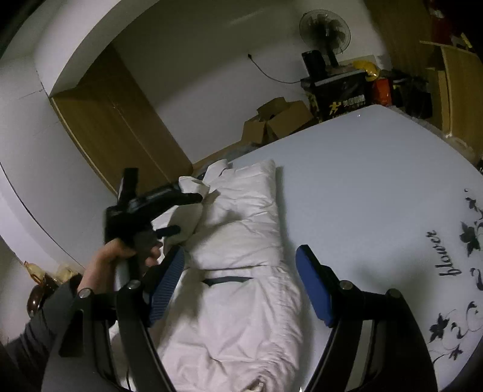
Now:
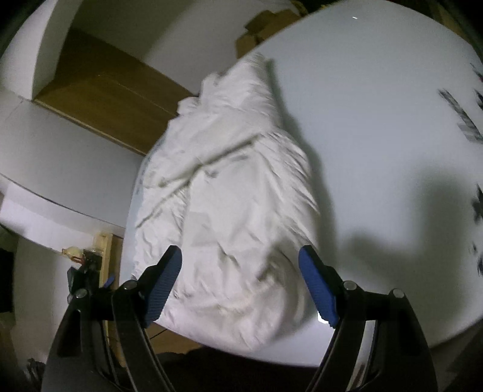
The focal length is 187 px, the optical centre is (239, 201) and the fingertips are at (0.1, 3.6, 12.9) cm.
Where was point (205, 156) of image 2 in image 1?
[205, 264]
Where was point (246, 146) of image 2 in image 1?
[247, 268]
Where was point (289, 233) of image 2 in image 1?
[277, 357]
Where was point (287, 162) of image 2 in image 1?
[284, 300]
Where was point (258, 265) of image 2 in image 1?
[245, 376]
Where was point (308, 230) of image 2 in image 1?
[293, 358]
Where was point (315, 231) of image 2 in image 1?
[298, 357]
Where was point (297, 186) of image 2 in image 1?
[290, 323]
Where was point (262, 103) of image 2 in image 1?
[270, 229]
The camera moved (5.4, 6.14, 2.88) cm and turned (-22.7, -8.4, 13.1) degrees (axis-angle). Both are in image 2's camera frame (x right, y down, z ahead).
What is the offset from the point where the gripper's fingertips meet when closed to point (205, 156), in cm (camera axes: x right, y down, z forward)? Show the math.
In image 1: (205, 264)
Lens distortion: too large to triangulate
Estimated depth ≈ 29.3 cm
Right of the camera ≈ -5.6 cm
Down from the camera ≈ -7.2 cm
From the fingertips = (right, down, depth) − fingertips = (-5.6, -7.2, 29.3) − (0.1, 3.6, 12.9) = (-5.7, -10.8, 16.4) cm
Between the fingers? no
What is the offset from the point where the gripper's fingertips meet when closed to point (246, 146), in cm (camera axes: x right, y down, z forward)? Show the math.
In image 1: (247, 268)
Lens distortion: too large to triangulate
Estimated depth ≈ 26.1 cm
Right of the camera ≈ 1.0 cm
Down from the camera ≈ -8.0 cm
From the fingertips = (right, down, depth) − fingertips = (1.0, -8.0, 26.1) − (0.1, 3.6, 12.9) = (0.9, -11.6, 13.2) cm
Between the fingers? no
